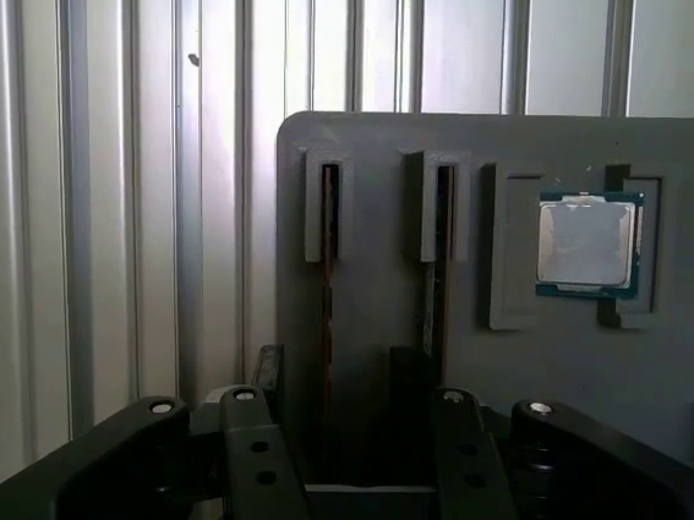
> From this photo, how wide is the square processor chip near column 589, row 231, in inches? Digits only.
1.3
